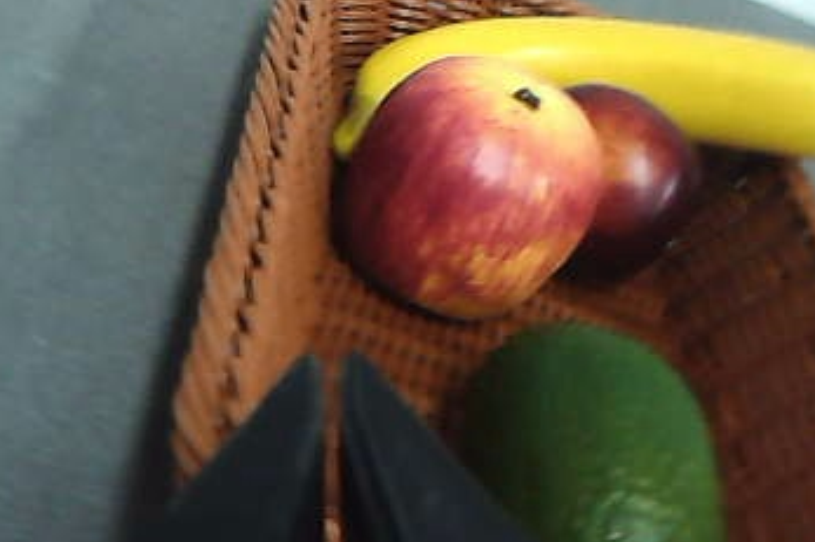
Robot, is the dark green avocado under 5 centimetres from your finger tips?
nope
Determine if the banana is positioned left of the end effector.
nope
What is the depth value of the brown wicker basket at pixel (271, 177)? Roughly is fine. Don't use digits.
twenty-five centimetres
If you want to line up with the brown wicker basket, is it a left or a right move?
left
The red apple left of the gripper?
nope
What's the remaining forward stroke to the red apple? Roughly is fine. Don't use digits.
sixteen centimetres
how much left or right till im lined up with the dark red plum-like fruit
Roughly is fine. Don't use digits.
right ten centimetres
